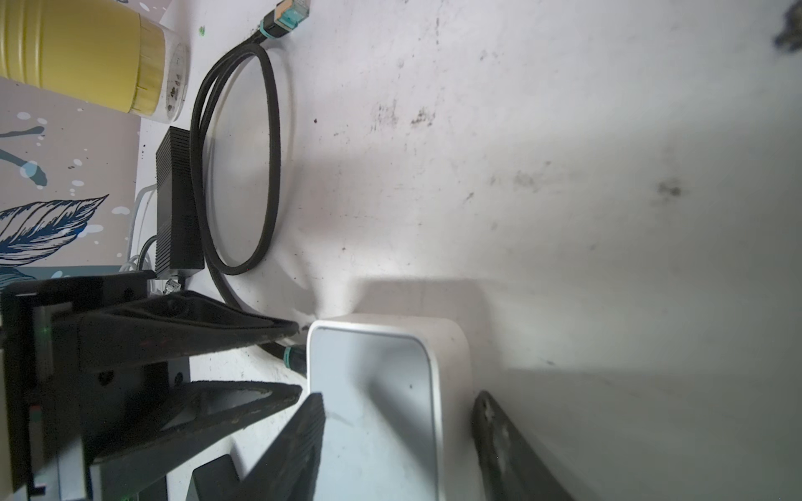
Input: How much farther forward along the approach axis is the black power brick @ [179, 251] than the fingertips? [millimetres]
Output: 179
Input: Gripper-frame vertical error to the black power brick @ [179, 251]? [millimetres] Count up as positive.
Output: -37
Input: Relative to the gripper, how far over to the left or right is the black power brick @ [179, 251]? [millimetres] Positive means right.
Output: -209
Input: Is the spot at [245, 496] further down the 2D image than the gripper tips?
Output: yes
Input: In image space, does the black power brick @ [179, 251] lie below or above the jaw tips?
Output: above
